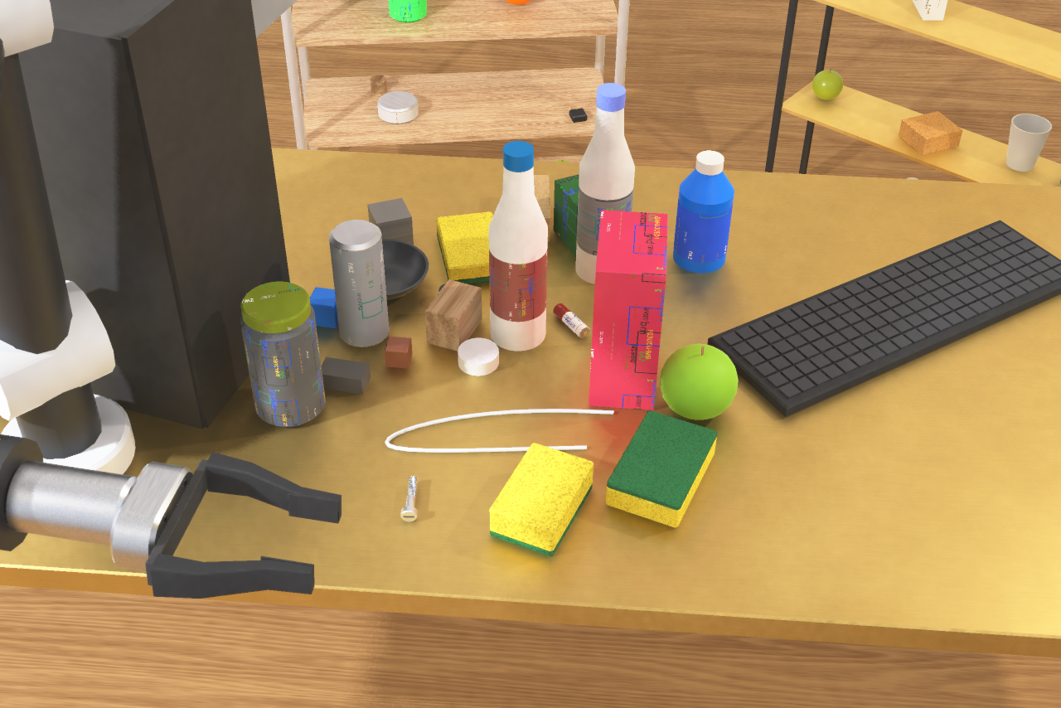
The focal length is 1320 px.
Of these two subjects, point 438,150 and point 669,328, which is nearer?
point 669,328

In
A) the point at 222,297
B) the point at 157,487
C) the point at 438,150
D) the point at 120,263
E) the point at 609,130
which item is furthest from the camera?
the point at 438,150

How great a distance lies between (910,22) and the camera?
2513mm

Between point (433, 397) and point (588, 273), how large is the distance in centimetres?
25.6

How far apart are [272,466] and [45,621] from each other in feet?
3.288

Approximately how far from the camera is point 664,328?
1432mm

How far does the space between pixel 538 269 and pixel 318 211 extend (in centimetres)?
37.8

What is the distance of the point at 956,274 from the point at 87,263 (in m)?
0.928

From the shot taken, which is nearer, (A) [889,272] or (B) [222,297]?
(B) [222,297]

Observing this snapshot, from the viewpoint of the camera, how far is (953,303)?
1.441 meters

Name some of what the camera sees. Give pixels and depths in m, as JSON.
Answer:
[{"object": "bottle", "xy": [704, 215], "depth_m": 1.458}, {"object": "box", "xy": [627, 308], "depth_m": 1.250}]

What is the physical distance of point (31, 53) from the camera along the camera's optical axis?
1072 millimetres

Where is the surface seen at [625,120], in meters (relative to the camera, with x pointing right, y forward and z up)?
(0.234, 3.250, 0.576)

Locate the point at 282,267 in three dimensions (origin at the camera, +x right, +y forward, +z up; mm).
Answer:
(-262, 1388, 91)

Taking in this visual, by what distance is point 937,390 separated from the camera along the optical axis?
4.456ft

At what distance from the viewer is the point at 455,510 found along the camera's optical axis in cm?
122.6

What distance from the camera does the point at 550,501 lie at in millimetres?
1187

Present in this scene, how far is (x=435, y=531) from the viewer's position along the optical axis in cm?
120.6
